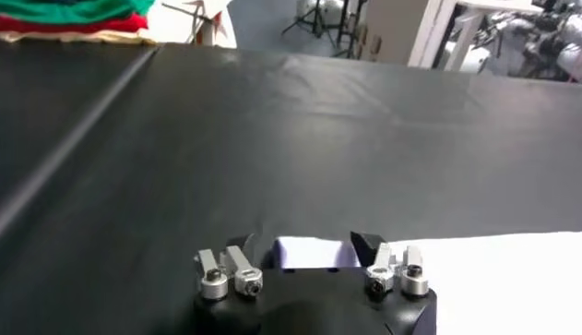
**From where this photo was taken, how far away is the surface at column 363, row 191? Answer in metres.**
~0.29 m

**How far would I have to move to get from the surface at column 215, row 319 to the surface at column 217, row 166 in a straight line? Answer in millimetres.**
~178 mm

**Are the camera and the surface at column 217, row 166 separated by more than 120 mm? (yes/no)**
Yes

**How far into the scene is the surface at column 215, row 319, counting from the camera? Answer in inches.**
~5 in

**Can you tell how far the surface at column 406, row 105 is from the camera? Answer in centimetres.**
~44 cm

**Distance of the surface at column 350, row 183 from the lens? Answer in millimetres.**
~299 mm

